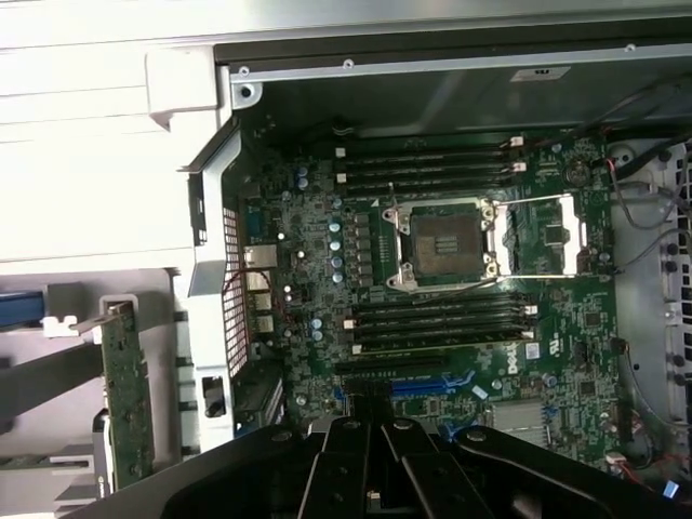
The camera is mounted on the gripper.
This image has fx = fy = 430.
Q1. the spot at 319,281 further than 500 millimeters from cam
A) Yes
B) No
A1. B) No

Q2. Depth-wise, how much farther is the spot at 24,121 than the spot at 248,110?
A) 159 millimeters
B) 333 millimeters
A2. A) 159 millimeters

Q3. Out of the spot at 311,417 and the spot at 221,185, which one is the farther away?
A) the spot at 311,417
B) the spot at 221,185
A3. A) the spot at 311,417

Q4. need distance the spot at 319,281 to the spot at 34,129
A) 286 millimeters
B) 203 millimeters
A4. A) 286 millimeters

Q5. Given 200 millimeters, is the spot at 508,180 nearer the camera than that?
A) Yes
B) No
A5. B) No

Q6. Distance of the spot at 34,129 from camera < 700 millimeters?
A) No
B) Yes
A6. B) Yes

